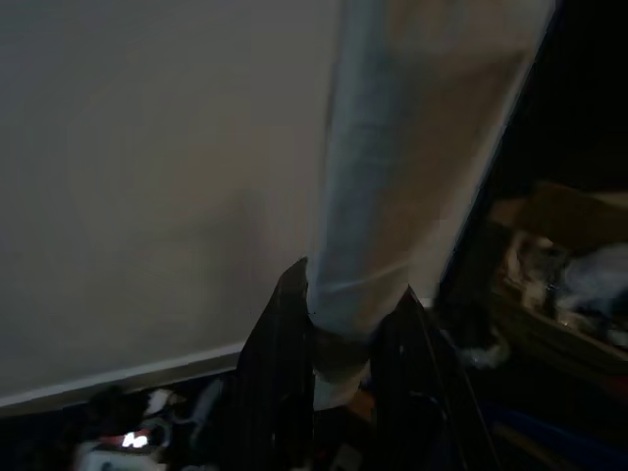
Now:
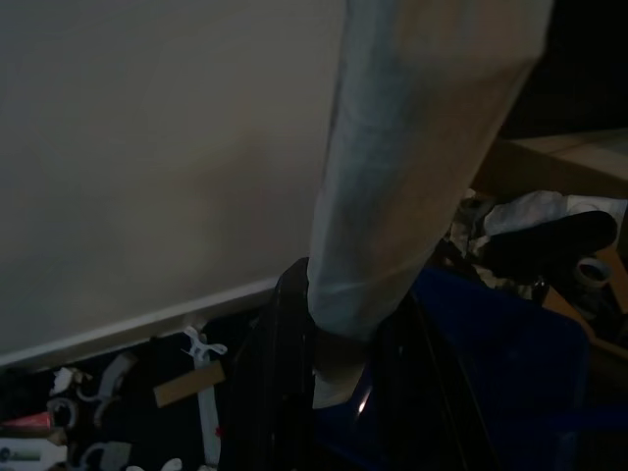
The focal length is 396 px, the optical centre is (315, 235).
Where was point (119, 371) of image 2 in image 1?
[214, 395]
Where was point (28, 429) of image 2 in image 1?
[128, 445]
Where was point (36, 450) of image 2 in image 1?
[138, 467]
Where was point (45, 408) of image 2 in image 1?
[141, 427]
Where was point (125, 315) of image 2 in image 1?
[233, 338]
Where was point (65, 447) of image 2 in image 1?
[164, 465]
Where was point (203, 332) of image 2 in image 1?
hidden
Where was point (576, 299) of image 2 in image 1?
out of view
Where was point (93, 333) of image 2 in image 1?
[198, 354]
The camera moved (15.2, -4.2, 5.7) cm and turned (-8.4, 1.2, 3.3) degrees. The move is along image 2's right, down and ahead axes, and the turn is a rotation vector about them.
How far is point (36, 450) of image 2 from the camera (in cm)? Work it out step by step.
In image 1: (138, 467)
Lens distortion: small
Without the rotation = (138, 467) rotated by (8.4, -1.2, -3.3) degrees = (152, 405)
Disparity in x = 152 - 36 = 116 px
Pixels from centre = 152 - 315 = -163 px
Depth = (focal length * move right - pixels from centre * move ahead) / disparity = (396 * 15.2 - (-163) * 5.7) / 116 = (6019.2 - (-929.1)) / 116 = 6948.3 / 116 = 59.9 cm
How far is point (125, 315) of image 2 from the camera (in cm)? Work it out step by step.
In image 1: (233, 338)
Lens distortion: small
Without the rotation = (233, 338) rotated by (8.4, -1.2, -3.3) degrees = (231, 283)
Disparity in x = 231 - 125 = 106 px
Pixels from centre = 231 - 315 = -84 px
Depth = (focal length * move right - pixels from centre * move ahead) / disparity = (396 * 15.2 - (-84) * 5.7) / 106 = (6019.2 - (-478.8)) / 106 = 6498 / 106 = 61.3 cm
